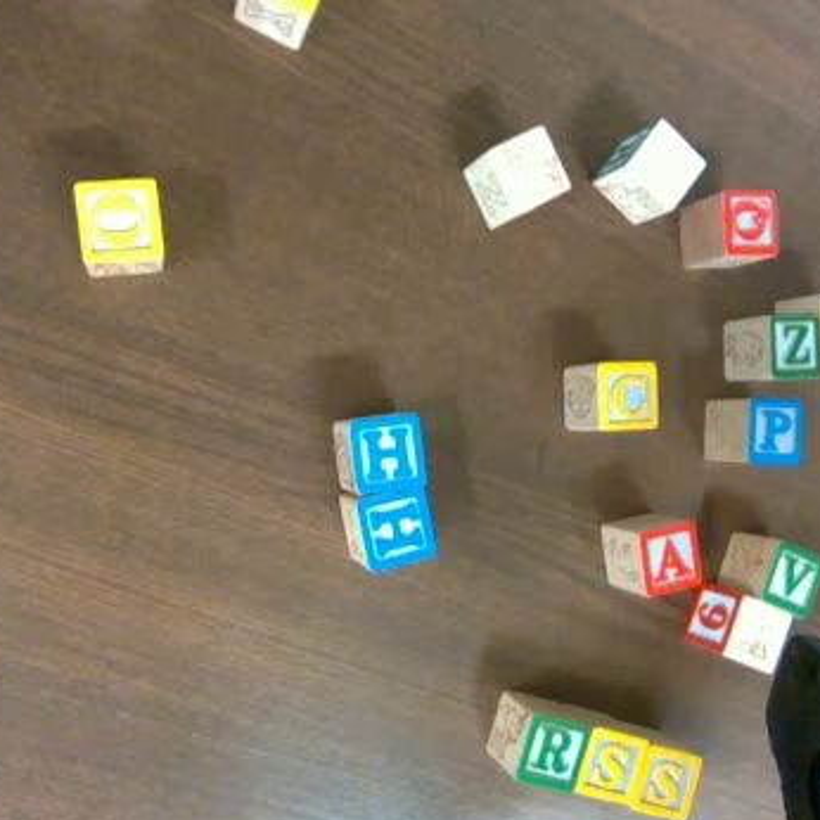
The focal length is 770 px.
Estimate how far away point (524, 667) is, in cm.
36.4
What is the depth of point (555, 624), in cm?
36.8
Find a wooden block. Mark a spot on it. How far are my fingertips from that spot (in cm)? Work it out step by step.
Where the fingertips would meet: pixel (338, 700), depth ~ 9.5 cm
Wooden block: pixel (731, 223), depth ~ 35.5 cm
Forward = object depth - fingertip depth = 35.5 - 9.5 = 26.0 cm
Right of the fingertips ~ 18.0 cm
Down from the fingertips ~ -12.9 cm
Straight-line distance = sqrt(forward**2 + right**2 + down**2) = sqrt(26.0**2 + 18.0**2 + (-12.9)**2) = 34.2 cm
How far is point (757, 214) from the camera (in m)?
0.358
